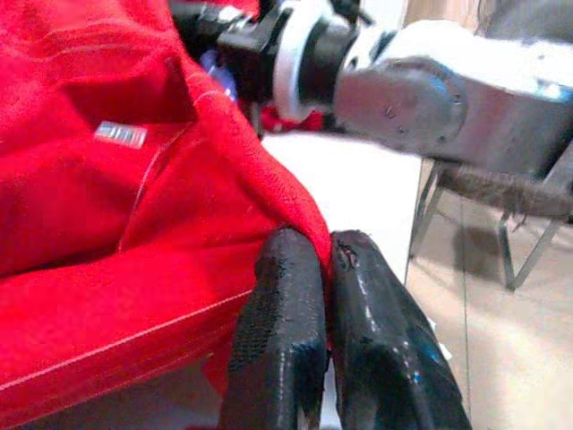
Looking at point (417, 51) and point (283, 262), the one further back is point (417, 51).
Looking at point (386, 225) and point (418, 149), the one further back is point (386, 225).
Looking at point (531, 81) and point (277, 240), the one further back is point (531, 81).
